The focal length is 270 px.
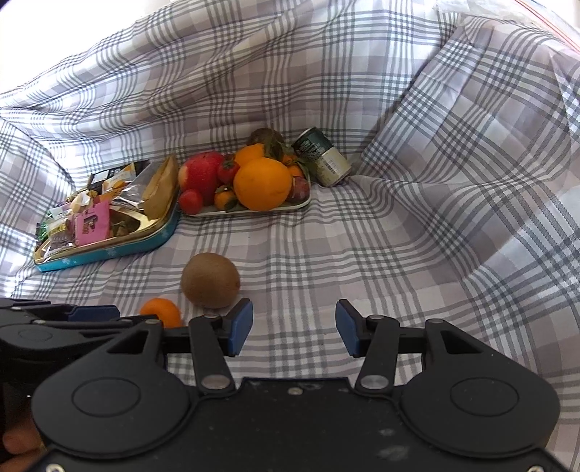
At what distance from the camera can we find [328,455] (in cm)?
3.6

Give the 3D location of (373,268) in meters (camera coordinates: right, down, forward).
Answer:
(0.081, 0.032, 0.280)

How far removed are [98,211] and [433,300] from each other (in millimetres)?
454

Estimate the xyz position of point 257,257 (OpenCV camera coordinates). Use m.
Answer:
(-0.045, 0.023, 0.305)

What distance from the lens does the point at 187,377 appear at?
0.19 m

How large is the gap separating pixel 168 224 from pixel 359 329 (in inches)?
12.24

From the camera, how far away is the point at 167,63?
34.1 cm

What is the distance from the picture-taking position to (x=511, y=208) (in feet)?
0.50

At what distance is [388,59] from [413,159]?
0.15 meters

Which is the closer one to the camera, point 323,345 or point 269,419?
point 269,419

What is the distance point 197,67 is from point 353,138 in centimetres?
27.5

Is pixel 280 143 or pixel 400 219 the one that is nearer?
pixel 400 219

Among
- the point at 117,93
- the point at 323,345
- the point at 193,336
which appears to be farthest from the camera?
the point at 117,93

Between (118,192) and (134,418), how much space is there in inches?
17.01

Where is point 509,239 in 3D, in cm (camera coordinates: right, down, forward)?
(16.1, 0.2, 15.8)

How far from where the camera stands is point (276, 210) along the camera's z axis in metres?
0.36

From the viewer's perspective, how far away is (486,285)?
20.7 cm

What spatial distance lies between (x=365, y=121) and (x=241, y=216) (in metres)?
0.24

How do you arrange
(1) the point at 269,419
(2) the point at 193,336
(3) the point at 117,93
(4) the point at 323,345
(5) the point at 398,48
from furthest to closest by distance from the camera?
(3) the point at 117,93
(5) the point at 398,48
(4) the point at 323,345
(2) the point at 193,336
(1) the point at 269,419

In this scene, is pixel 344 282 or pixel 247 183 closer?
pixel 344 282

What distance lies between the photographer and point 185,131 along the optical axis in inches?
17.21

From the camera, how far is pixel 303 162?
1.352 ft

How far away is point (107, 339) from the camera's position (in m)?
0.10
